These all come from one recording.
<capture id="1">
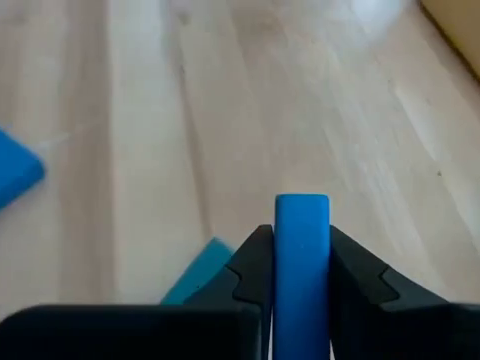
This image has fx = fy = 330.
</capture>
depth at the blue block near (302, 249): 0.085 m
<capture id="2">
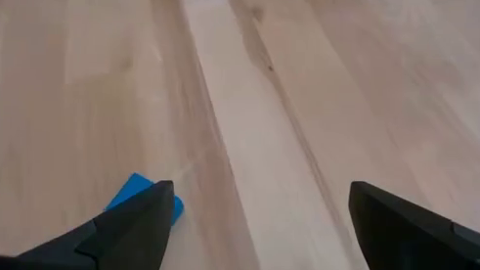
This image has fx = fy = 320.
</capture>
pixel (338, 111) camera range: 0.196 m
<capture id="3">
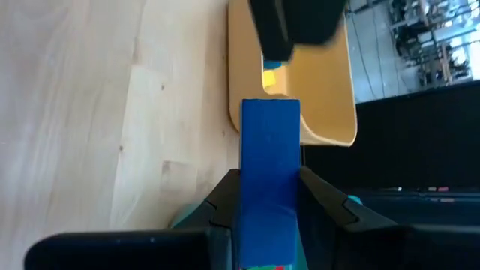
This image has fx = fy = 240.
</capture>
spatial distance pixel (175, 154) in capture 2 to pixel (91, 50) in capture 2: 0.110 m
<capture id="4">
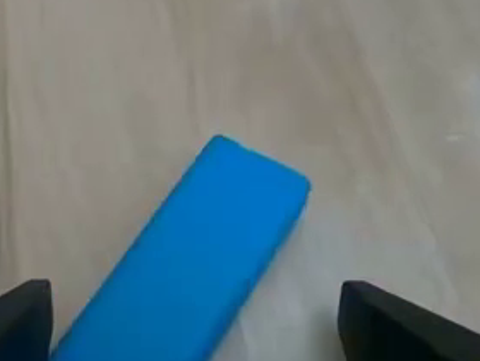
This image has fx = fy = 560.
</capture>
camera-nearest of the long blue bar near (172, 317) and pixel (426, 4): The long blue bar near (172, 317)
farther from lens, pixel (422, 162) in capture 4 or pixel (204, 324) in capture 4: Pixel (422, 162) in capture 4
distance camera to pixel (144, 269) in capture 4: 0.106 m
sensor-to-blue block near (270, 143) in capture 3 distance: 0.097 m
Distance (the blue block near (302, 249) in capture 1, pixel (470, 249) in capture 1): 0.199 m
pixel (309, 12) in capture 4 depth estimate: 0.159 m
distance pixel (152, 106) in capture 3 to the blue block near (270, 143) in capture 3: 0.200 m
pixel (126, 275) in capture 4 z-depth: 0.105 m
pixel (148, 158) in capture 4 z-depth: 0.134 m
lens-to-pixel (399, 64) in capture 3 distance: 4.134 m
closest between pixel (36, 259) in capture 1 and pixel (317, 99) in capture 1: Pixel (36, 259) in capture 1
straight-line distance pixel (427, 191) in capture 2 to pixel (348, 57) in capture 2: 0.100 m
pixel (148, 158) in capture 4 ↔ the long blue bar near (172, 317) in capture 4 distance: 0.045 m
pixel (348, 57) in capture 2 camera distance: 0.219 m
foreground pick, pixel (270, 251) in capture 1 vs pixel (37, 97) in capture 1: Pixel (270, 251) in capture 1
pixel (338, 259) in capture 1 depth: 0.078 m
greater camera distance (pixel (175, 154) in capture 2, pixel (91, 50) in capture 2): Pixel (91, 50) in capture 2
